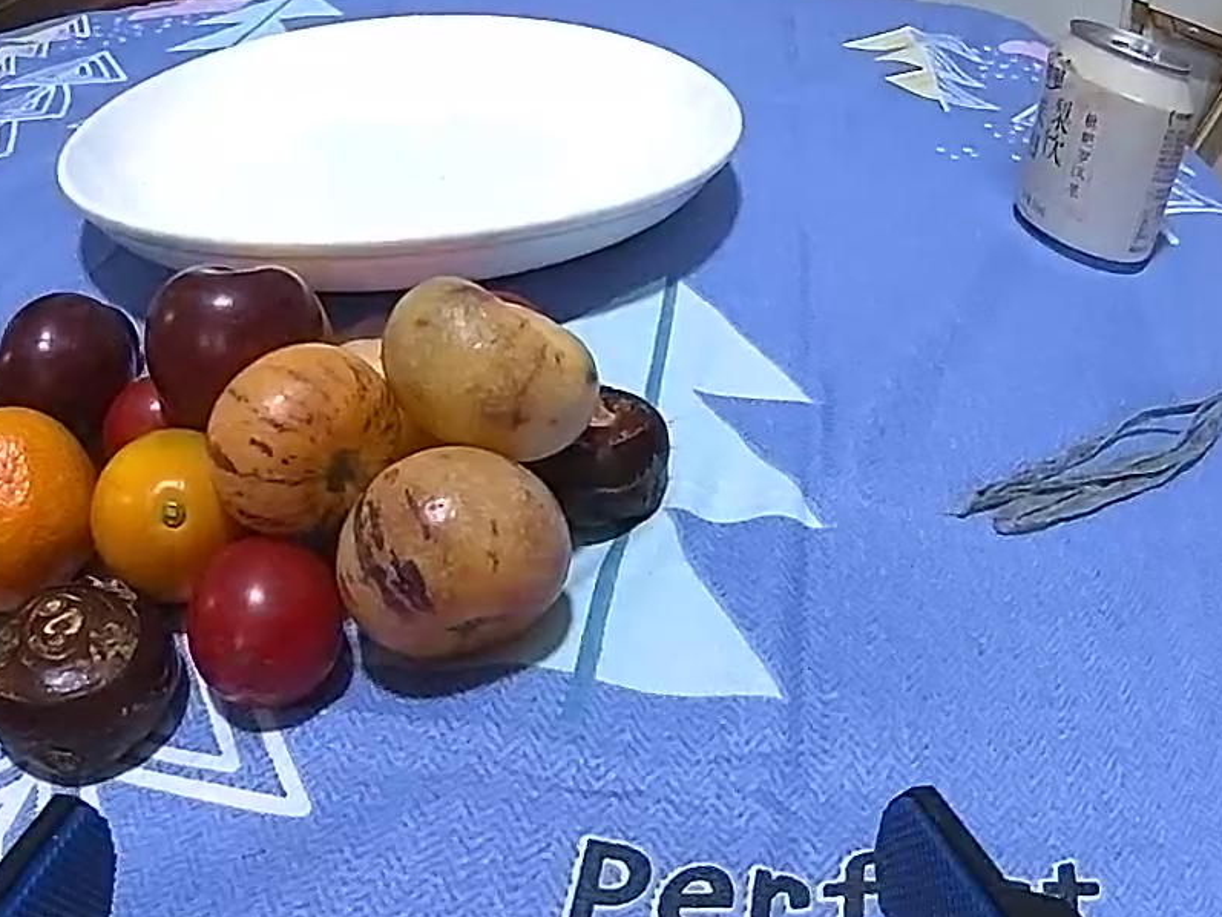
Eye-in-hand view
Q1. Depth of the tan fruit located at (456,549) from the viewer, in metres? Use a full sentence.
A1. The estimated depth of the tan fruit located at (456,549) from the camera is 0.162 m.

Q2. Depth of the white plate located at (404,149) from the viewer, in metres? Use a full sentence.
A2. The estimated depth of the white plate located at (404,149) from the camera is 0.362 m.

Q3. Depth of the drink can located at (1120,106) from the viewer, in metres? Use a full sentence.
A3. The estimated depth of the drink can located at (1120,106) from the camera is 0.270 m.

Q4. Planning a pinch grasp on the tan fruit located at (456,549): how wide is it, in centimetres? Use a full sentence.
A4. The tan fruit located at (456,549) measures 4.2 cm across.

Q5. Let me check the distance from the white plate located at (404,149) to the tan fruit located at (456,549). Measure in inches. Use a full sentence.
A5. Going straight from the white plate located at (404,149) to the tan fruit located at (456,549) covers 10.1 in.

